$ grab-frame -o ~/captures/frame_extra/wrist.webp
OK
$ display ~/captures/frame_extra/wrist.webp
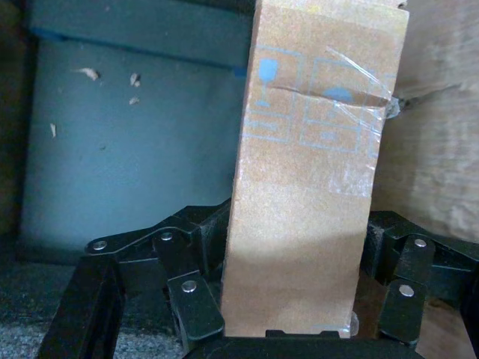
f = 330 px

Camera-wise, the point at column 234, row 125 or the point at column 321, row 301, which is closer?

point at column 321, row 301

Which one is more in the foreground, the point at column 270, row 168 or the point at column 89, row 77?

point at column 270, row 168

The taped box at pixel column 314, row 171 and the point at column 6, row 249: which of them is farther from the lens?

point at column 6, row 249

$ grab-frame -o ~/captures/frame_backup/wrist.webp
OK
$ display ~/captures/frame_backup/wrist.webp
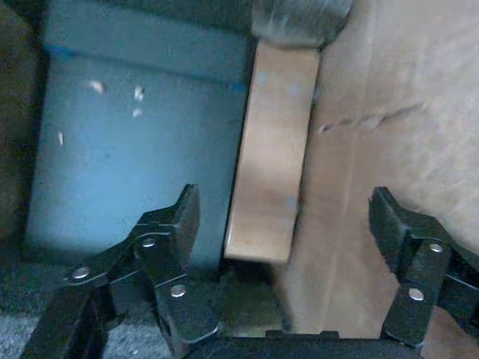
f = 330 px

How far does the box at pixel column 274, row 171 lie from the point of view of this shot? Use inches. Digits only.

10

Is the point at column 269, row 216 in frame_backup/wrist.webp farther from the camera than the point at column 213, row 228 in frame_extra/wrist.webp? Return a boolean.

true

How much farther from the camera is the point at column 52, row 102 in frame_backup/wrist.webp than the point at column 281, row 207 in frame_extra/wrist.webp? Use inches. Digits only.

7

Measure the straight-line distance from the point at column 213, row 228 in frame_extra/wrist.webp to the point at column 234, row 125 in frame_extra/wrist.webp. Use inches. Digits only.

7

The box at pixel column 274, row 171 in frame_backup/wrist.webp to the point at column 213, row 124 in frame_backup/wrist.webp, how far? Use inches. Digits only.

3

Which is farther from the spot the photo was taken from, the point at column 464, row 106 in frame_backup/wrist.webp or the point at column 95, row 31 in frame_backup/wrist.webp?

point at column 95, row 31 in frame_backup/wrist.webp

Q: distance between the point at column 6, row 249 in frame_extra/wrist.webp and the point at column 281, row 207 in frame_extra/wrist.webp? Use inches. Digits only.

10

